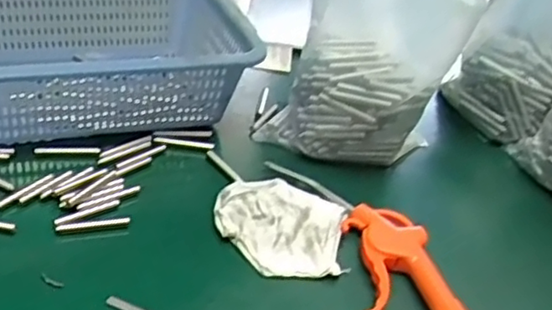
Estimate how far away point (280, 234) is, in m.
0.535
